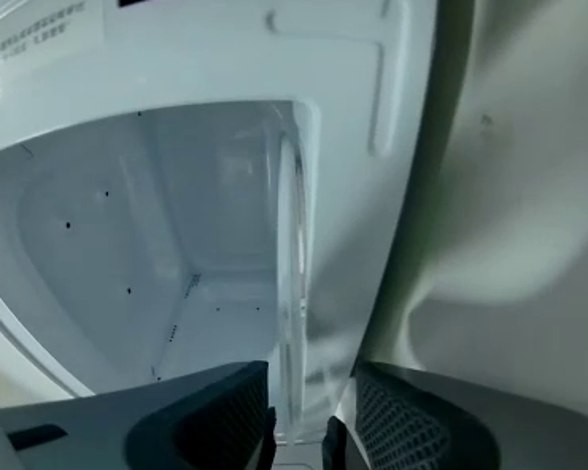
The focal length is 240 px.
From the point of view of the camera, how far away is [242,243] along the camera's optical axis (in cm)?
38.3

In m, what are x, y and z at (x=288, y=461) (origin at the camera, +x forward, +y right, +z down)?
(0.181, -0.009, 0.221)

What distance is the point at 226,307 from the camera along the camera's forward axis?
0.364m

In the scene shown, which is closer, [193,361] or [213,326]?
[193,361]

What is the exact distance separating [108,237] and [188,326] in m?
0.167

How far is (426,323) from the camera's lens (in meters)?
0.086

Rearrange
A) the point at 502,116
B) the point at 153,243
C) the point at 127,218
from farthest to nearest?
the point at 153,243
the point at 127,218
the point at 502,116

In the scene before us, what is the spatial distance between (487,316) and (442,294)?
21mm

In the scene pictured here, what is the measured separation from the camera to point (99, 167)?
22.2cm

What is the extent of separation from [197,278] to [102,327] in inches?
7.85

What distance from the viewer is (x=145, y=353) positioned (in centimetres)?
25.8

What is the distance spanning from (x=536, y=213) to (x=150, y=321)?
376 millimetres

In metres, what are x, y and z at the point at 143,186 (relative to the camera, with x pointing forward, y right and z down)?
(0.298, -0.203, -0.066)

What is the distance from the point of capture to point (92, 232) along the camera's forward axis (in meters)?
0.213

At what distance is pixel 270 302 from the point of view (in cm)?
37.3

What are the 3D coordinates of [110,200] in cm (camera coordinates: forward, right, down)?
(24.2, -21.0, -4.1)

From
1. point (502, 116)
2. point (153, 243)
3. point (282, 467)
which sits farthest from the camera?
point (153, 243)

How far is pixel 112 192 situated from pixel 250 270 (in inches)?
9.42

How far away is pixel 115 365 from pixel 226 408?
0.238 metres

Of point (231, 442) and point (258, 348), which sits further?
point (258, 348)

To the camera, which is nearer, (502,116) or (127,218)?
(502,116)

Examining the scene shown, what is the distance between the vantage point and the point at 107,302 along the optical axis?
0.730ft

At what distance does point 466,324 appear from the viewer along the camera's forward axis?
0.065m
